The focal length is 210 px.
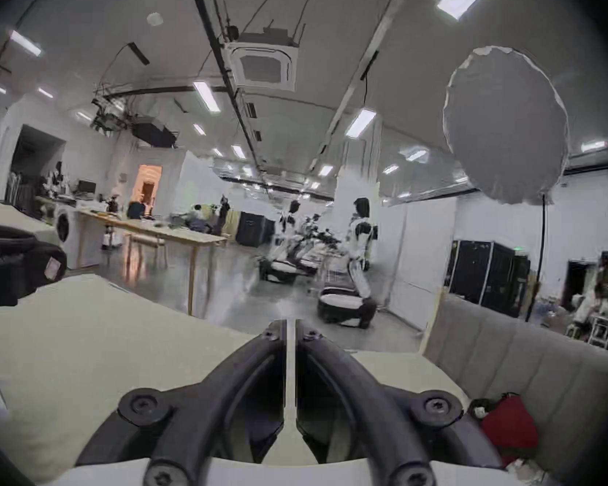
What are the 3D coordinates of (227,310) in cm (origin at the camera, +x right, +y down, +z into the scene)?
(-83.2, 75.1, 210.8)

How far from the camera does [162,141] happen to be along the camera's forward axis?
5.301 meters

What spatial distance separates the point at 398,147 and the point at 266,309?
7431mm

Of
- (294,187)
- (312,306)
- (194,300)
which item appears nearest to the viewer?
(194,300)

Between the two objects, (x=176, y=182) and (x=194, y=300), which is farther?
(x=176, y=182)

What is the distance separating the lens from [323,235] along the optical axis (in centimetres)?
224.5

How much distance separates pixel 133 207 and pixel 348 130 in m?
4.292

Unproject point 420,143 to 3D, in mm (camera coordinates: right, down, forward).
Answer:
(4299, -3578, 6251)

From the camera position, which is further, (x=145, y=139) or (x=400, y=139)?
(x=400, y=139)

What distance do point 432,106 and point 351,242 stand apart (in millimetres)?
5042

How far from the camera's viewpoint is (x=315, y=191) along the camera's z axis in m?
8.441

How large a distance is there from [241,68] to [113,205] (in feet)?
10.395

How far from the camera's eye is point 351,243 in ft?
7.941

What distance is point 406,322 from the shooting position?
2.598 meters

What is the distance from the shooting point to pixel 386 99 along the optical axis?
4.579m

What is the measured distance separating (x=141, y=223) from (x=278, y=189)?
7.298 m

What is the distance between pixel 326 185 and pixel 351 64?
5170mm

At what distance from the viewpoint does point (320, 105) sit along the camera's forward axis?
18.181 feet

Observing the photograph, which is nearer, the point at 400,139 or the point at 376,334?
the point at 376,334

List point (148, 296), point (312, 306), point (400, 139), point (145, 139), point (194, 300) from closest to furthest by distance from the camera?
point (148, 296), point (194, 300), point (312, 306), point (145, 139), point (400, 139)

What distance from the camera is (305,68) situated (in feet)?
13.157

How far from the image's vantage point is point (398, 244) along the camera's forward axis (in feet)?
10.317

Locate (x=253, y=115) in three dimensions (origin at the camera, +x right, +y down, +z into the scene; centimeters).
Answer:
(-188.2, -483.3, 673.5)
